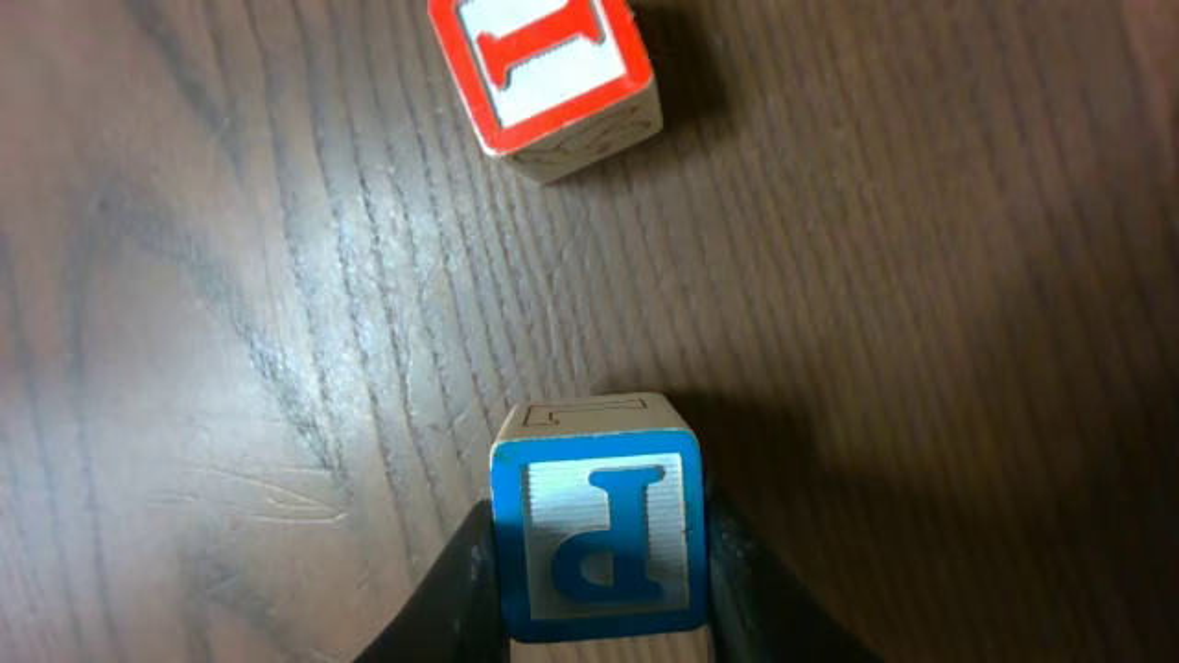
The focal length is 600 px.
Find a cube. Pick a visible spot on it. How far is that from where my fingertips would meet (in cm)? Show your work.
Where the fingertips would meet: at (582, 548), depth: about 9.5 cm
Cube: at (595, 457), depth: about 8.2 cm
Ahead = object depth - fingertip depth = 8.2 - 9.5 = -1.3 cm
Right of the fingertips: about 0.2 cm
Down from the fingertips: about -1.7 cm
Straight-line distance = sqrt(ahead^2 + right^2 + down^2) = sqrt((-1.3)^2 + 0.2^2 + (-1.7)^2) = 2.1 cm
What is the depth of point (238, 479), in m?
0.146
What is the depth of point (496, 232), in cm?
13.0
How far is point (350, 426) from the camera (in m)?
0.140
